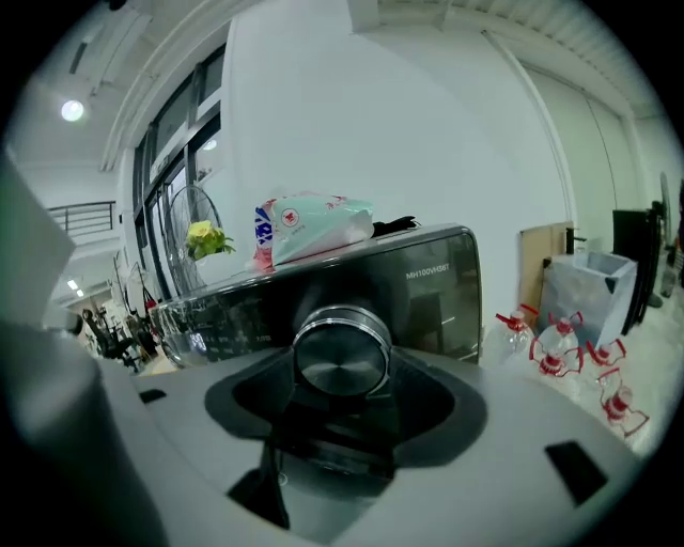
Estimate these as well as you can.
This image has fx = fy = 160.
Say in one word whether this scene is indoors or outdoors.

Indoors

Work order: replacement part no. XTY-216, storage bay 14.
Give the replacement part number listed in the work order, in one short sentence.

The replacement part number is XTY-216.

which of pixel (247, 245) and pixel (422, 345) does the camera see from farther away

Pixel (247, 245)

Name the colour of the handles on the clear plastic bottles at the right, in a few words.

Bright red

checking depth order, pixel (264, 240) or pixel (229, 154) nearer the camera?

Pixel (264, 240)

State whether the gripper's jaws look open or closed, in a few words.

Open, with jaws spread apart

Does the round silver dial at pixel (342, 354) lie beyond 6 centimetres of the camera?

Yes

